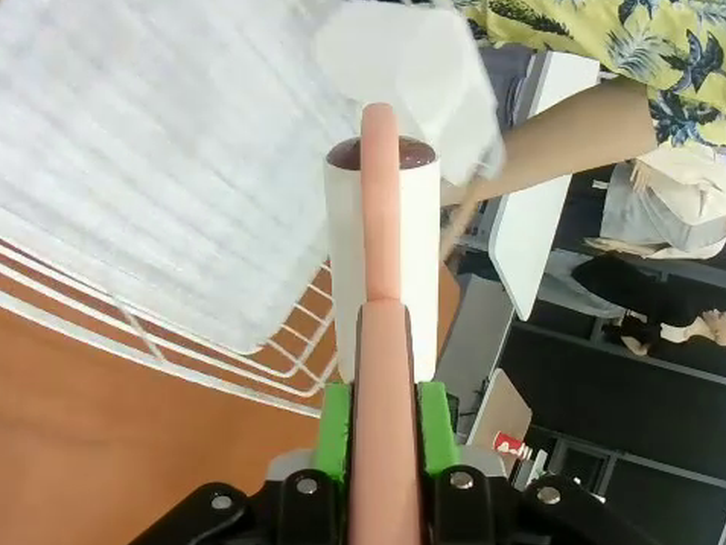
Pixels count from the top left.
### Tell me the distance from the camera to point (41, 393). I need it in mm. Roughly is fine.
373 mm

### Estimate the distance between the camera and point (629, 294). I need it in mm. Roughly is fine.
2575 mm

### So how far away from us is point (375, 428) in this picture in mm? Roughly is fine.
127 mm

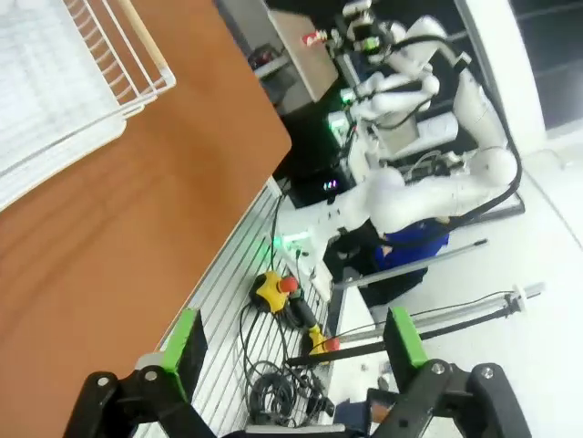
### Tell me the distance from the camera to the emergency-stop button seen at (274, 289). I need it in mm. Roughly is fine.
792 mm

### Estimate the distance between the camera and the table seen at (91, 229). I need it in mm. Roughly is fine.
382 mm

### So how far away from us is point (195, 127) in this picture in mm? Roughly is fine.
646 mm

